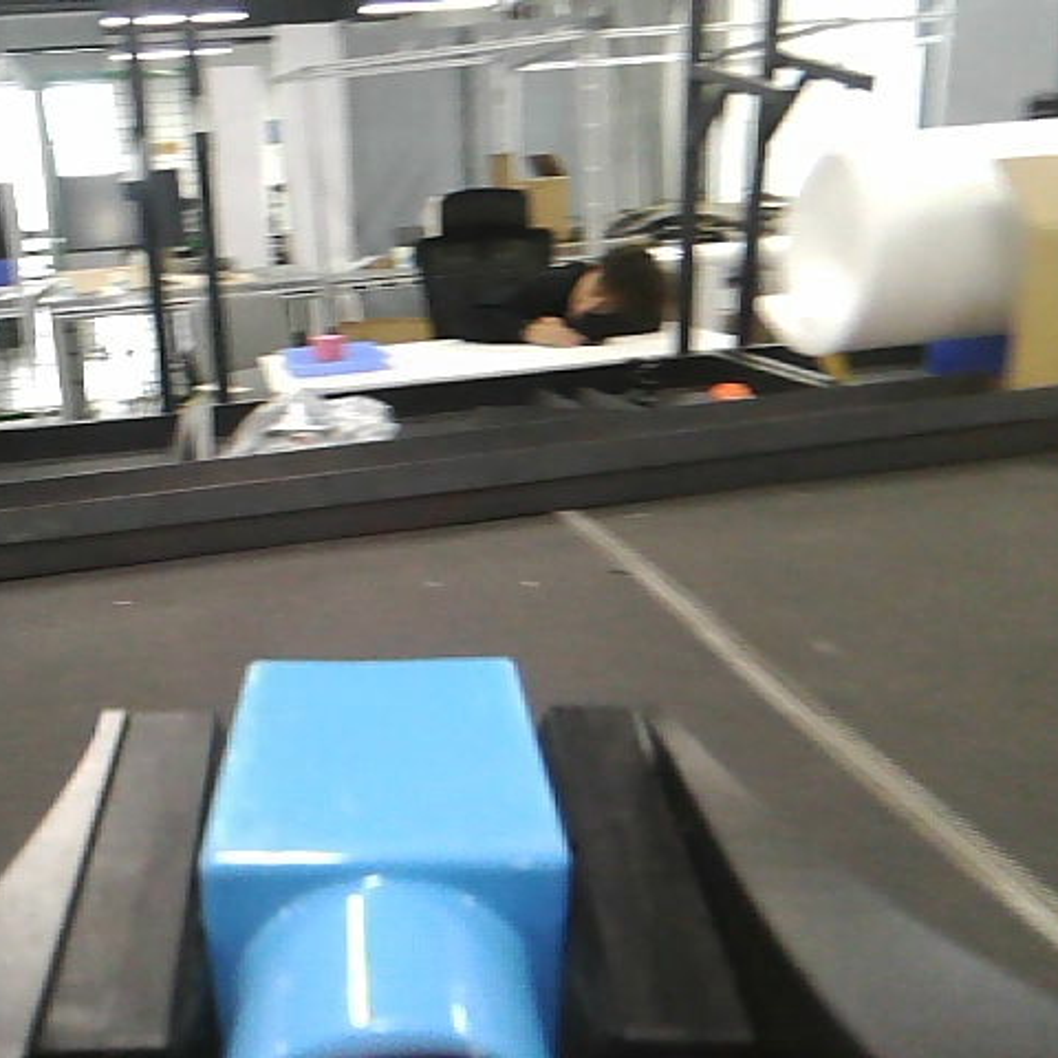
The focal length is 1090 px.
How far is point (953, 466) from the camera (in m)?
1.27
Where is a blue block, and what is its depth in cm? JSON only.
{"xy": [384, 854], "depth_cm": 8.2}
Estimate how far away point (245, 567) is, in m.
1.12
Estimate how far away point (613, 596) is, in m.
0.98
